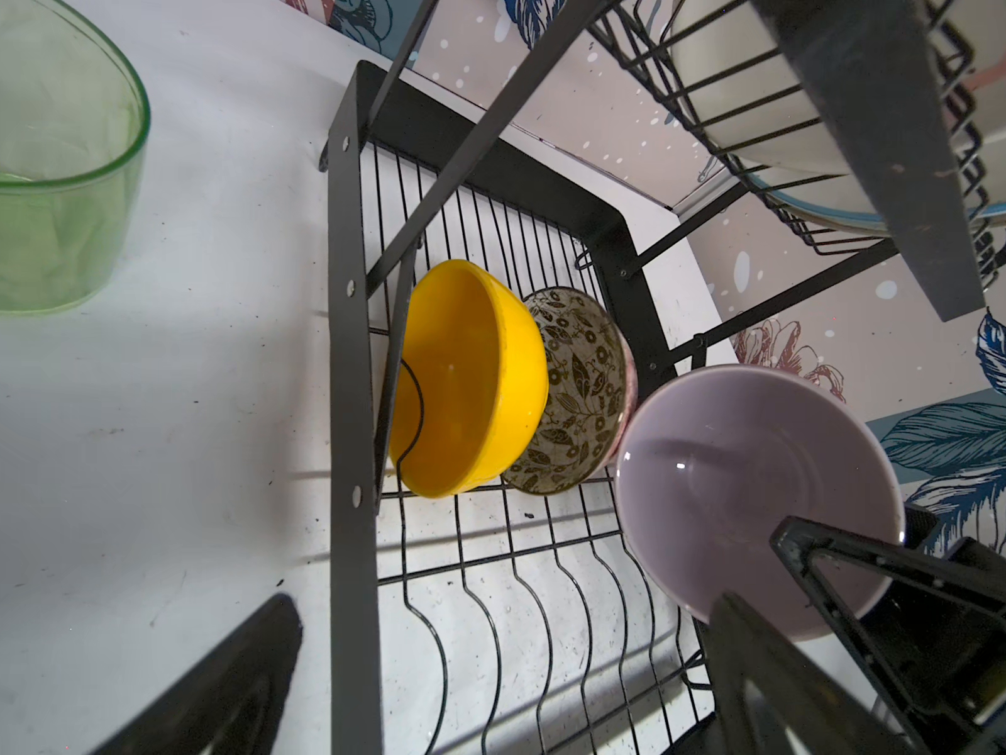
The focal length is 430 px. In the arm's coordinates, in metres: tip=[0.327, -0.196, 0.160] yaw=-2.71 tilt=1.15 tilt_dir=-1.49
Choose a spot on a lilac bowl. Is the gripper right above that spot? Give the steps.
Lilac bowl: pixel (749, 470)
Going straight down, the gripper lands at: (356, 630)
Offset right in the image ≈ 0.174 m
Offset up in the image ≈ 0.069 m
Image right, in the arm's axes = (cos(yaw), sin(yaw)) = (cos(-2.71), sin(-2.71)) = (-0.908, -0.418)
Image up, in the arm's axes = (-sin(yaw), cos(yaw)) = (0.418, -0.908)
Move = offset right · image right + offset up · image up = 0.174 · (-0.908, -0.418) + 0.069 · (0.418, -0.908) = (-0.129, -0.135) m
Target = tip + move = (0.327, -0.196) + (-0.129, -0.135) = (0.198, -0.331) m
Distance to move = √((-0.129)² + (-0.135)²) = 0.187 m
Lined up (within 0.02 m)? 0.187 ≥ 0.02, so no
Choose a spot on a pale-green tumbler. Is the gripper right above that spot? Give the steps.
Pale-green tumbler: pixel (11, 183)
Going straight down, the gripper lands at: (356, 630)
Offset right in the image ≈ -0.126 m
Offset up in the image ≈ 0.097 m
Image right, in the arm's axes = (cos(yaw), sin(yaw)) = (cos(-2.71), sin(-2.71)) = (-0.908, -0.418)
Image up, in the arm's axes = (-sin(yaw), cos(yaw)) = (0.418, -0.908)
Move = offset right · image right + offset up · image up = -0.126 · (-0.908, -0.418) + 0.097 · (0.418, -0.908) = (0.155, -0.035) m
Target = tip + move = (0.327, -0.196) + (0.155, -0.035) = (0.482, -0.231) m
Distance to move = √(0.155² + (-0.035)²) = 0.159 m
Lined up (within 0.02 m)? 0.159 ≥ 0.02, so no
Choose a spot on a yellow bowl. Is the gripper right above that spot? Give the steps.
Yellow bowl: pixel (461, 379)
Going straight down, the gripper lands at: (356, 630)
Offset right in the image ≈ 0.044 m
Offset up in the image ≈ 0.114 m
Image right, in the arm's axes = (cos(yaw), sin(yaw)) = (cos(-2.71), sin(-2.71)) = (-0.908, -0.418)
Image up, in the arm's axes = (-sin(yaw), cos(yaw)) = (0.418, -0.908)
Move = offset right · image right + offset up · image up = 0.044 · (-0.908, -0.418) + 0.114 · (0.418, -0.908) = (0.008, -0.122) m
Target = tip + move = (0.327, -0.196) + (0.008, -0.122) = (0.335, -0.318) m
Distance to move = √(0.008² + (-0.122)²) = 0.122 m
Lined up (within 0.02 m)? 0.122 ≥ 0.02, so no
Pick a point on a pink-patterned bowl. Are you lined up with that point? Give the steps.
Pink-patterned bowl: pixel (580, 392)
Going straight down, the gripper lands at: (356, 630)
Offset right in the image ≈ 0.137 m
Offset up in the image ≈ 0.136 m
Image right, in the arm's axes = (cos(yaw), sin(yaw)) = (cos(-2.71), sin(-2.71)) = (-0.908, -0.418)
Image up, in the arm's axes = (-sin(yaw), cos(yaw)) = (0.418, -0.908)
Move = offset right · image right + offset up · image up = 0.137 · (-0.908, -0.418) + 0.136 · (0.418, -0.908) = (-0.068, -0.181) m
Target = tip + move = (0.327, -0.196) + (-0.068, -0.181) = (0.259, -0.377) m
Distance to move = √((-0.068)² + (-0.181)²) = 0.193 m
Lined up (within 0.02 m)? 0.193 ≥ 0.02, so no
